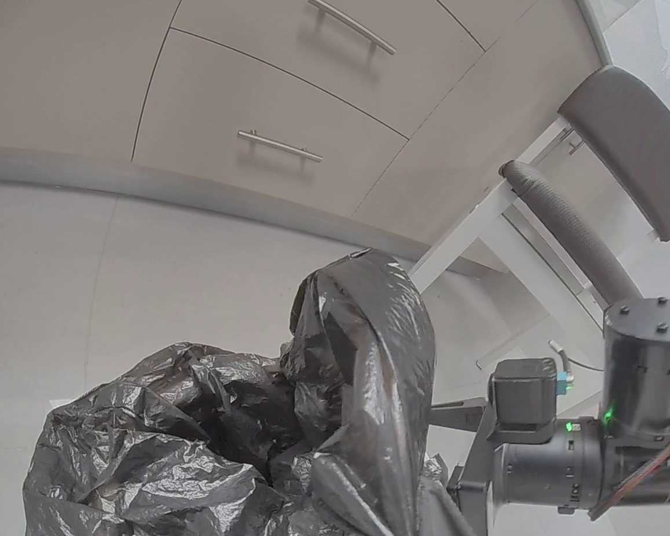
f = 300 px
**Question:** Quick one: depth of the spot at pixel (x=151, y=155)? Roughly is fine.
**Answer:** Roughly 48 centimeters.

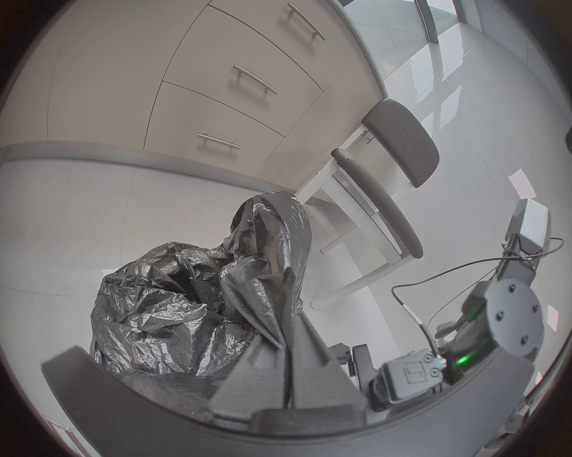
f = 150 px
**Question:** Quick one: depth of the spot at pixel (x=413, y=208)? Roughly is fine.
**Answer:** Roughly 84 centimeters.

